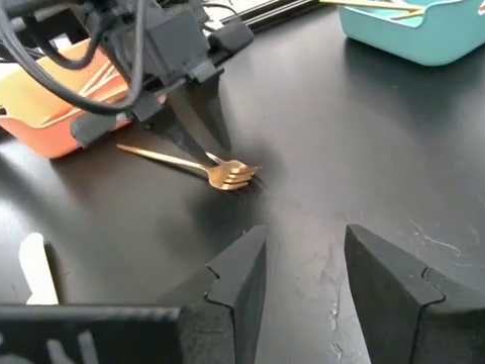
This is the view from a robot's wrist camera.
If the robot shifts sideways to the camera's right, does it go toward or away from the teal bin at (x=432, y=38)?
toward
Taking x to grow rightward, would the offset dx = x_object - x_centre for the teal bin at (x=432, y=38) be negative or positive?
positive
